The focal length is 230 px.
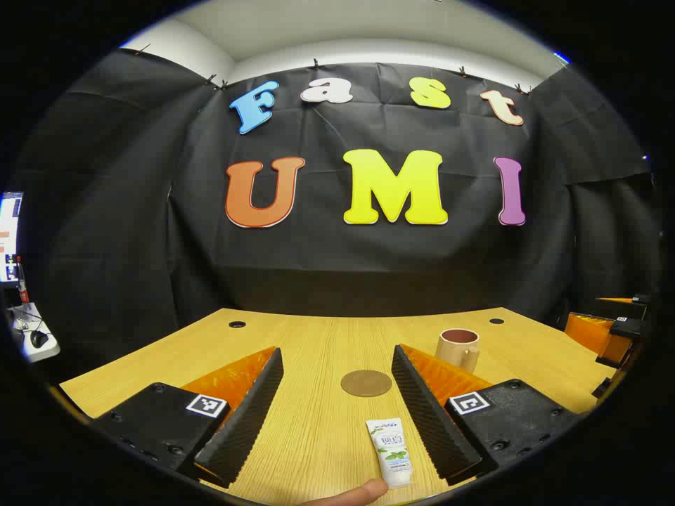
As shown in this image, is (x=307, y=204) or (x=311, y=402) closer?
(x=311, y=402)

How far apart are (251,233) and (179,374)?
51.3cm

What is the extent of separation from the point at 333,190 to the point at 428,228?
1.079ft

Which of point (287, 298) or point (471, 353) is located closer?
point (471, 353)

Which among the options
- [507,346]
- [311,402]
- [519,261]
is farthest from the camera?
[519,261]

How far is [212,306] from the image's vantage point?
0.678m

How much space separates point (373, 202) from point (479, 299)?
52.9 cm

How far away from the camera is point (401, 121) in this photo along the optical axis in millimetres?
686

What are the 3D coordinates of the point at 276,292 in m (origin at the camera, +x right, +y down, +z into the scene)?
(-0.191, 0.138, 0.677)

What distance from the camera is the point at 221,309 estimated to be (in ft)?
2.213

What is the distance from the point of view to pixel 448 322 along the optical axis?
590mm

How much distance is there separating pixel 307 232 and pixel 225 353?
0.448m

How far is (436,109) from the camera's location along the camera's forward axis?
686mm

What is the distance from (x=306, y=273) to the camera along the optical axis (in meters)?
0.670

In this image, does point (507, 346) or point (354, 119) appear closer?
point (507, 346)

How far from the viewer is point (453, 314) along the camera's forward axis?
0.660 meters

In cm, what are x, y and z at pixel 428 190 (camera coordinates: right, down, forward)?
(29.6, -23.4, 66.5)

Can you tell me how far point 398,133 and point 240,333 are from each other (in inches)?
34.66

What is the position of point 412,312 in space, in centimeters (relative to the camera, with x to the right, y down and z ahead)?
(24.2, 21.6, 67.3)

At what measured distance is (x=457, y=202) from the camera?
2.154ft

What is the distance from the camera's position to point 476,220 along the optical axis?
638 millimetres

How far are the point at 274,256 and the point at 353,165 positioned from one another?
0.416 m

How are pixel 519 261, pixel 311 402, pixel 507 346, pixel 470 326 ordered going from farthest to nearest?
1. pixel 519 261
2. pixel 470 326
3. pixel 507 346
4. pixel 311 402
